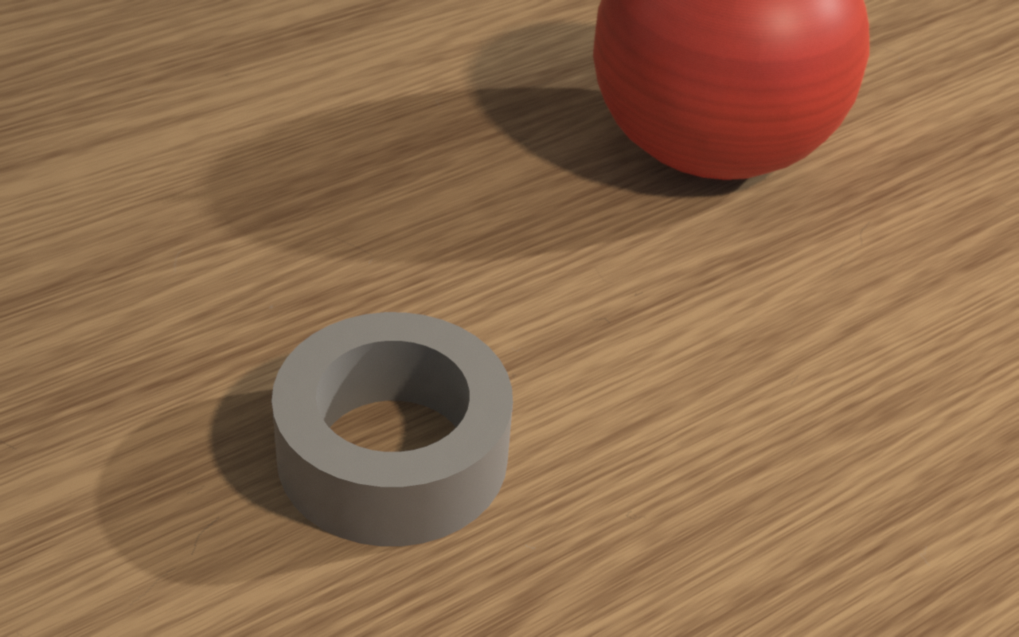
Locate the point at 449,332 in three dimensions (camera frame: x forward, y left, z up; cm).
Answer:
(30.4, 1.3, -0.3)

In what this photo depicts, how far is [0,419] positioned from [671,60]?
0.177 metres

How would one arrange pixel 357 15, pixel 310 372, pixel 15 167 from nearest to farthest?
pixel 310 372
pixel 15 167
pixel 357 15

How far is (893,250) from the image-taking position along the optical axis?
364 millimetres

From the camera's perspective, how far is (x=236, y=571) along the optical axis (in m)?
0.278

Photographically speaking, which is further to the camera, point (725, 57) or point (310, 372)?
point (725, 57)

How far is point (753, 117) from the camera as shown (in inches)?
13.46

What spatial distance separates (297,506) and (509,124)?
14.8cm

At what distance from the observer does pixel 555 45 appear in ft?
1.398

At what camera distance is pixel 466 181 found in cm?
37.4

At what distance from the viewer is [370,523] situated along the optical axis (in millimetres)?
279

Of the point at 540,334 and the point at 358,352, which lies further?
the point at 540,334

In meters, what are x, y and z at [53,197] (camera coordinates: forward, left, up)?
(0.359, 0.118, 0.031)

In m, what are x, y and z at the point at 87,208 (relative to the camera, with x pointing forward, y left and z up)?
(0.356, 0.109, 0.028)

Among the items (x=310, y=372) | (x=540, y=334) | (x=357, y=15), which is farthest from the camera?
(x=357, y=15)

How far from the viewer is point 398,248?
35.3 centimetres

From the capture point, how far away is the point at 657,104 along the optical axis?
0.348 meters

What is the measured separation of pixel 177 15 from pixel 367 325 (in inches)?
6.67

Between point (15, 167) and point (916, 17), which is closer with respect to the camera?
point (15, 167)

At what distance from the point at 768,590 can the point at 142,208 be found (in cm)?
18.6

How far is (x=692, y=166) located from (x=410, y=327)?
0.099 metres

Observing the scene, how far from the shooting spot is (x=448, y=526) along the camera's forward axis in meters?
0.285

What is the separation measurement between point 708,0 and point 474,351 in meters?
0.107
